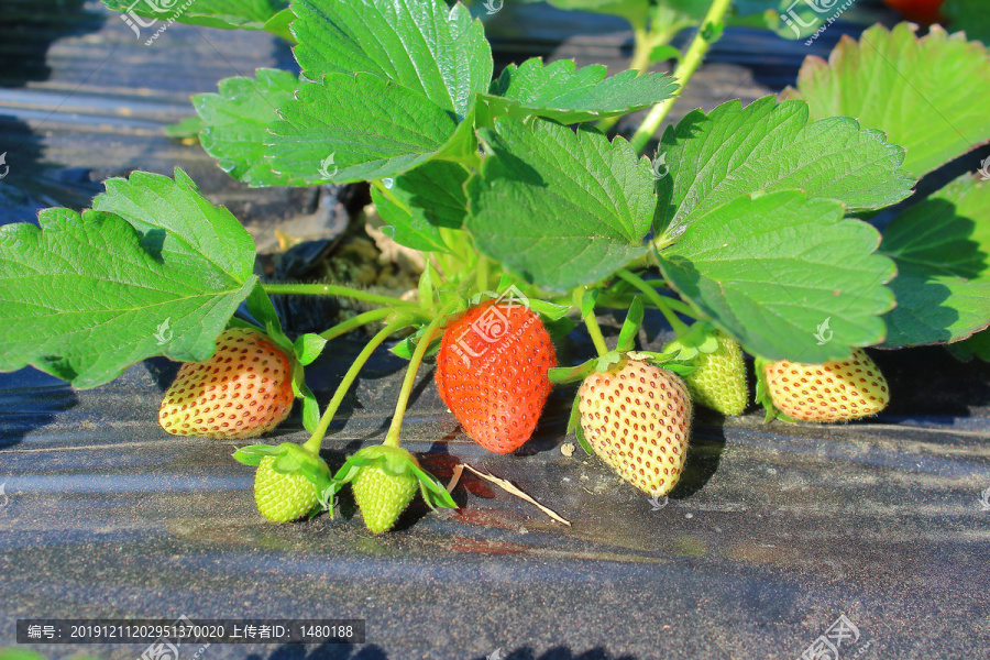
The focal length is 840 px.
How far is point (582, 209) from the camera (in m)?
0.21
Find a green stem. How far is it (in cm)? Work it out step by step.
Pixel: (334, 293)
Edges: (262, 285), (418, 303)
Size in pixels = √((418 - 262)² + (303 - 285)²) = 157 px
True size ≈ 4.7 cm
Depth = focal length × true size / size in pixels = 840 × 4.7 / 157 = 25.1 cm
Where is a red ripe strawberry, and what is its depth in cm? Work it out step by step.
Pixel: (496, 373)
Edges: (496, 305), (496, 452)
Size in pixels = 452 - 305 = 147 px
True size ≈ 4.0 cm
Depth = focal length × true size / size in pixels = 840 × 4.0 / 147 = 22.9 cm
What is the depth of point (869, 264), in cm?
19.8
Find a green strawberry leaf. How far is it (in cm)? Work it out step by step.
Pixel: (773, 161)
Edges: (668, 163), (903, 156)
Size in pixels = √((903 - 668)² + (163 - 156)²) = 235 px
True size ≈ 6.5 cm
Depth = focal length × true size / size in pixels = 840 × 6.5 / 235 = 23.2 cm
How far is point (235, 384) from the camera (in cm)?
22.8
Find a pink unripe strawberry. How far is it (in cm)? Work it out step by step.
Pixel: (231, 389)
Edges: (161, 424), (290, 360)
Size in pixels = √((290 - 161)² + (424 - 360)²) = 144 px
True size ≈ 4.0 cm
Depth = focal length × true size / size in pixels = 840 × 4.0 / 144 = 23.3 cm
